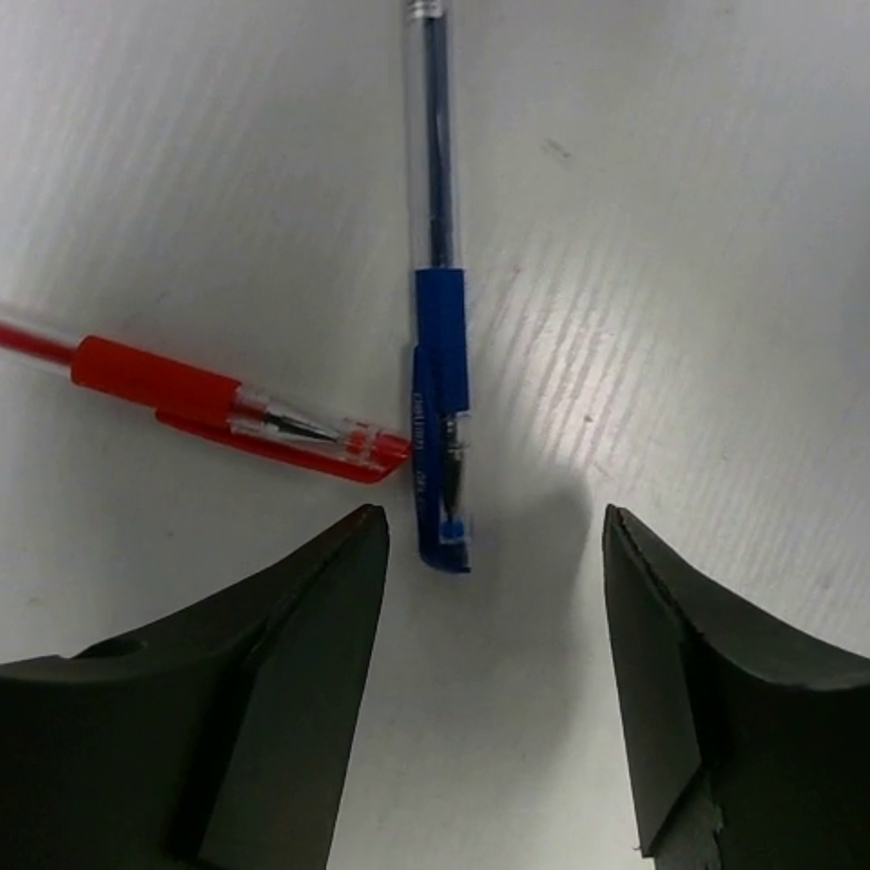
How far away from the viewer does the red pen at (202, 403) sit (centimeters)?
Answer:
14.1
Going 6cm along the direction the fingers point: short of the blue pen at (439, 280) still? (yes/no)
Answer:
No
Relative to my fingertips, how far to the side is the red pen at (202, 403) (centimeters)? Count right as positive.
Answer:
-5.8
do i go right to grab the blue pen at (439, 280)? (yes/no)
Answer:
No
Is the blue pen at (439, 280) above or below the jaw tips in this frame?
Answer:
Above
